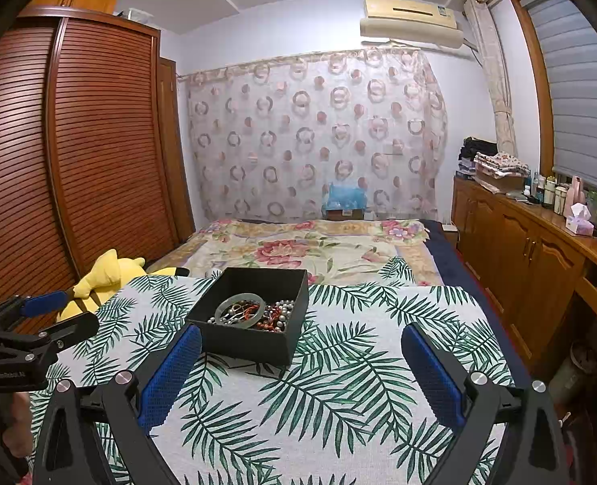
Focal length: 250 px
Q: Depth of point <142, 224> from the viewer? (Unit: centimeters) Format: JSON
A: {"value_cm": 112.3}
Q: What is the direct line distance between point <235, 287> and point <142, 224>? (Unit: centimeters) Format: JSON
A: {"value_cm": 105.6}
Q: Point <387, 360> closer than point <235, 287>? Format: JSON
A: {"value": true}
Q: Would you say point <278, 165> or point <473, 325> is farther from the camera? Format: JSON
A: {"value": "point <278, 165>"}
Q: Farther one, point <326, 75> or point <252, 297>? Format: JSON
A: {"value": "point <326, 75>"}
